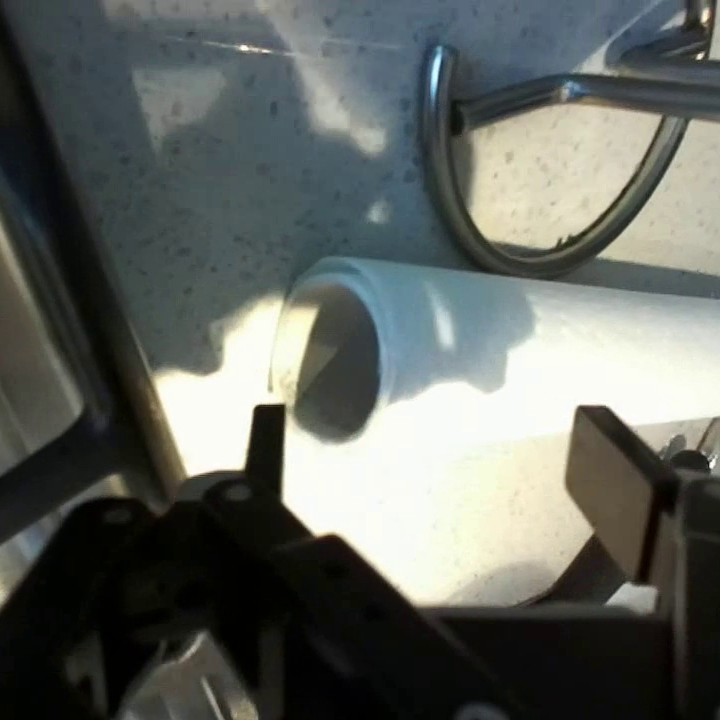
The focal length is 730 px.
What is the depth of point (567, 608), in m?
0.099
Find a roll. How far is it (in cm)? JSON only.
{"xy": [434, 358], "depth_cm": 17.9}
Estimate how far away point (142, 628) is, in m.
0.115
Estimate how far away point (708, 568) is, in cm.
9.5
